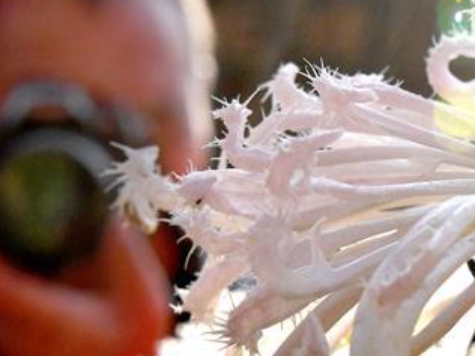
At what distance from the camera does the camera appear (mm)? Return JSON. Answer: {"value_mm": 917}
